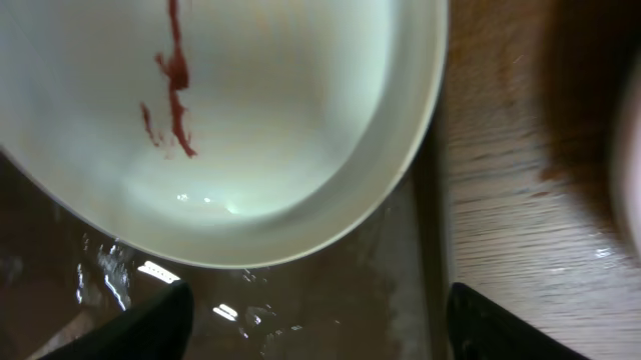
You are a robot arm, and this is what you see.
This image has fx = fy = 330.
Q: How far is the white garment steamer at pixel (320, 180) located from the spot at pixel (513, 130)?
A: I don't see any white garment steamer in this image.
Q: Pick the nearer of the spot at pixel (532, 311) and the spot at pixel (153, 21).
A: The spot at pixel (153, 21) is in front.
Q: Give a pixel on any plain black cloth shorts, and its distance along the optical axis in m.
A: I don't see any plain black cloth shorts in this image.
Q: Let me check the distance from the plate at pixel (251, 120) to the spot at pixel (208, 94).
A: My estimate is 0.022 meters.
Q: Depth check: is the spot at pixel (146, 227) in front of the spot at pixel (546, 29) from the camera's point of view? Yes or no?
A: no
Q: Distance of the spot at pixel (262, 262) relative to the glossy tray at pixel (331, 301)?
A: Around 0.049 meters.
